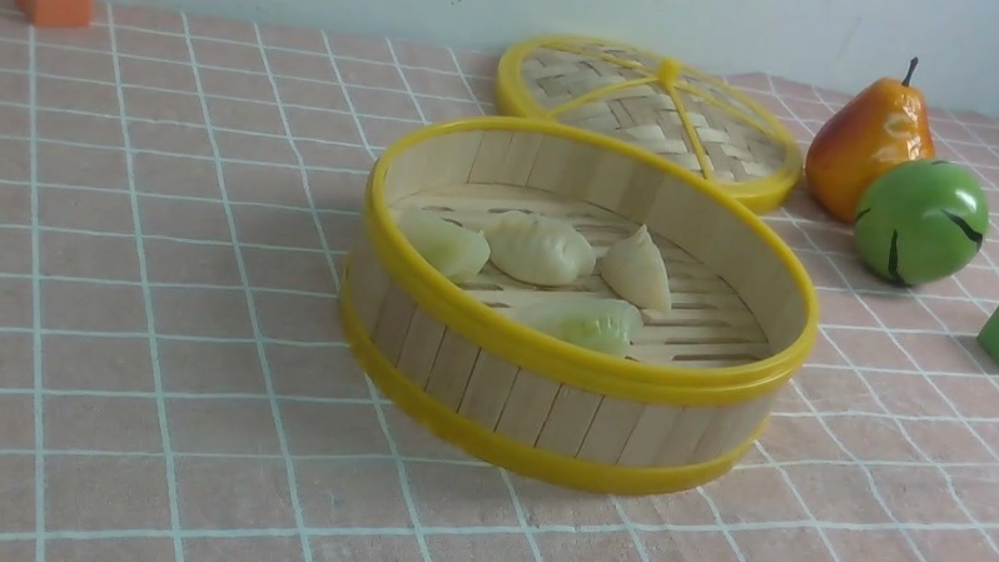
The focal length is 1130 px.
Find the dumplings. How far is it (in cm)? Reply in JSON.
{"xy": [537, 247], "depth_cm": 56.0}
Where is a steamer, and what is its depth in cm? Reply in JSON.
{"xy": [575, 421], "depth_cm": 48.2}
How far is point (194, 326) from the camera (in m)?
0.532
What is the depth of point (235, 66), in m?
0.766
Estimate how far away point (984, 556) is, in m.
0.564
